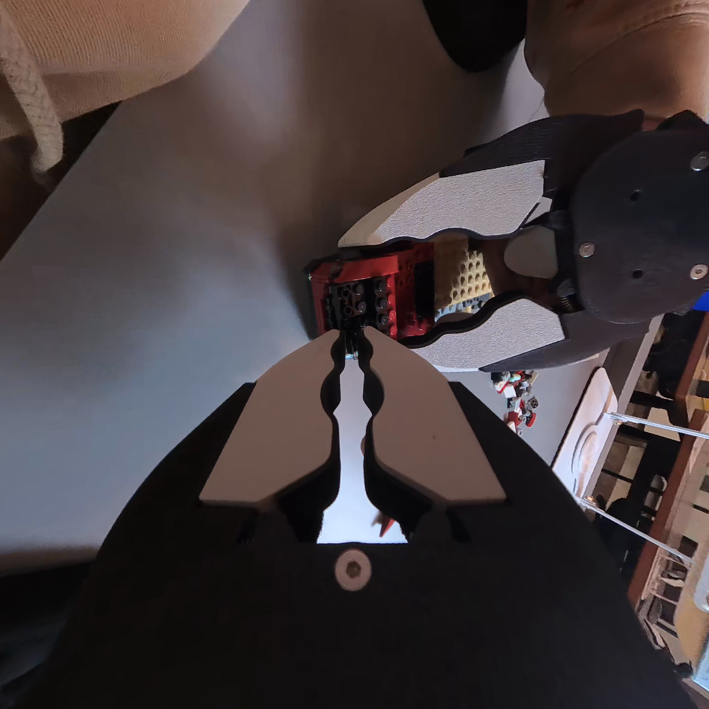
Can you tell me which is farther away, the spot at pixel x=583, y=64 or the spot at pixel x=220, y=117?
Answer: the spot at pixel x=583, y=64
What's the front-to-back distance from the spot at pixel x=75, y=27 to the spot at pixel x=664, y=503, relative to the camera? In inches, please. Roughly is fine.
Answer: 45 in
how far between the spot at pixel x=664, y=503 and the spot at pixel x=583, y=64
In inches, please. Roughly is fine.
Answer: 66 in
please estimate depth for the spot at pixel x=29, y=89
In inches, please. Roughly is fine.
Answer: 3 in
